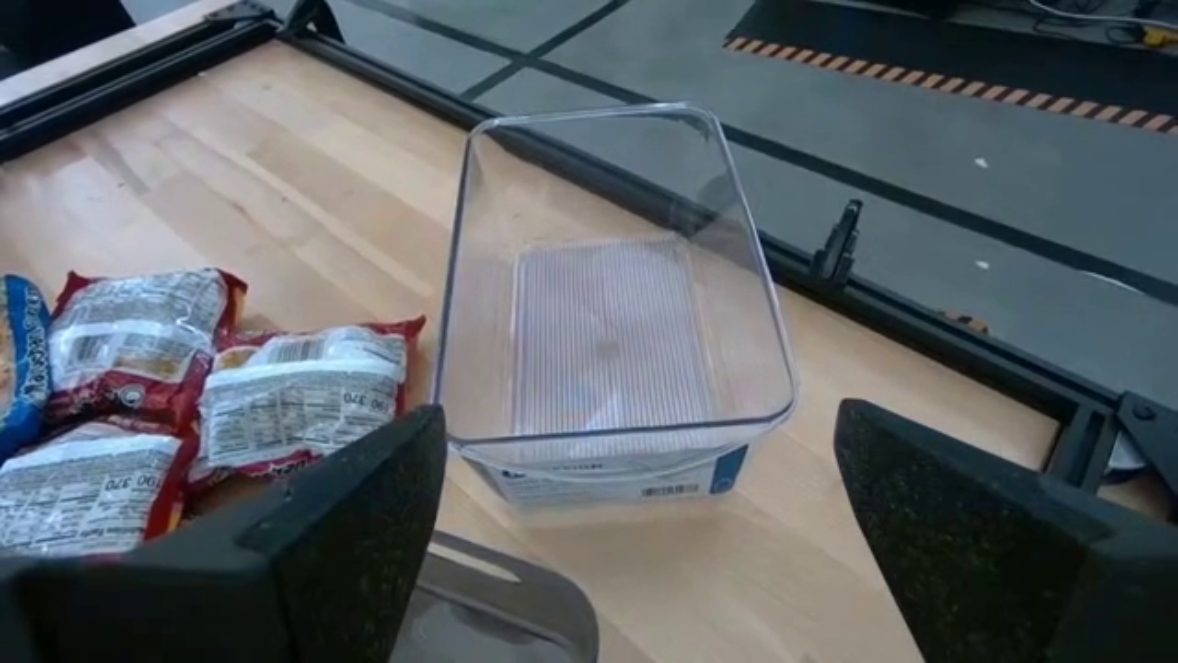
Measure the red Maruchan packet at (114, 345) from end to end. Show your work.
Actual size ~ 10.2 cm
Edge pixels: (49, 342), (215, 351)
Size in the image = sqrt((215 - 49)**2 + (351 - 342)**2) = 166 px
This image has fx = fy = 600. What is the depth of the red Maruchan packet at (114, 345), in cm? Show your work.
Depth = focal length * actual size / size in the image = 600 * 10.2 / 166 = 36.9 cm
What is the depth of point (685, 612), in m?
0.29
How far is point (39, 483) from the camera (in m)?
0.30
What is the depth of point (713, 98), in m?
2.12
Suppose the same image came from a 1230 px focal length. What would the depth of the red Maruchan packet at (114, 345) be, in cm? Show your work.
Depth = focal length * actual size / size in the image = 1230 * 10.2 / 166 = 75.6 cm
